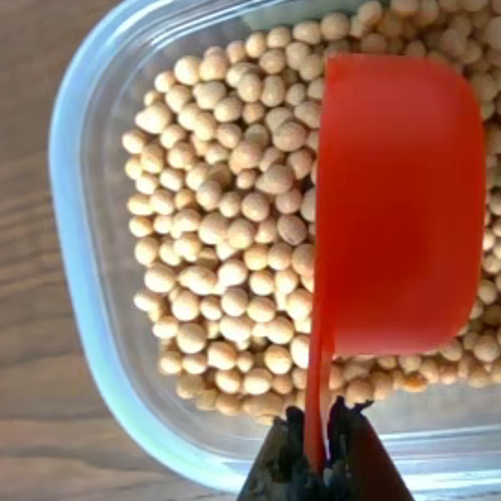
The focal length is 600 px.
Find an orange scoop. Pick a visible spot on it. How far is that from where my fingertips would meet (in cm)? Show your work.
Where the fingertips would meet: at (301, 472), depth ≈ 9.5 cm
Orange scoop: at (402, 156), depth ≈ 10.3 cm
Forward = object depth − fingertip depth = 10.3 − 9.5 = 0.8 cm
Right of the fingertips ≈ 1.7 cm
Down from the fingertips ≈ -5.1 cm
Total distance = √(forward² + right² + down²) = √(0.8² + 1.7² + (-5.1)²) = 5.4 cm
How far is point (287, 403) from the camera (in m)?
0.147
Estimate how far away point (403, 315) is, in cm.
10.7
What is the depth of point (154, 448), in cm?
13.6
